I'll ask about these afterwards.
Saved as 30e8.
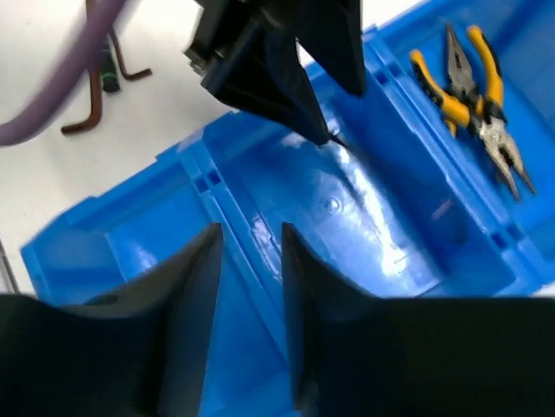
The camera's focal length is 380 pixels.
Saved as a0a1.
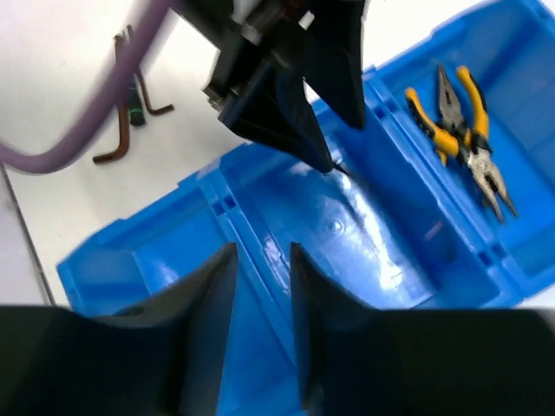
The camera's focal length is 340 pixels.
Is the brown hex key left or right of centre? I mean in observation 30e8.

left

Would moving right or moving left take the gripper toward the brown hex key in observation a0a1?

left

